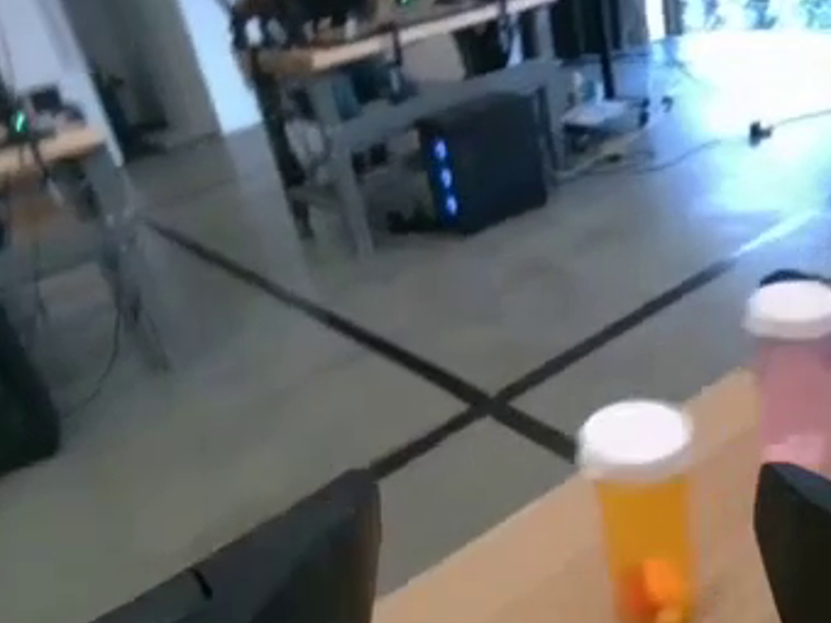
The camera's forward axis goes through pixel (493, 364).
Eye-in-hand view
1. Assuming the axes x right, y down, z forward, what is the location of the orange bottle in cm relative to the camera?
(3.5, 3.7, 19.4)
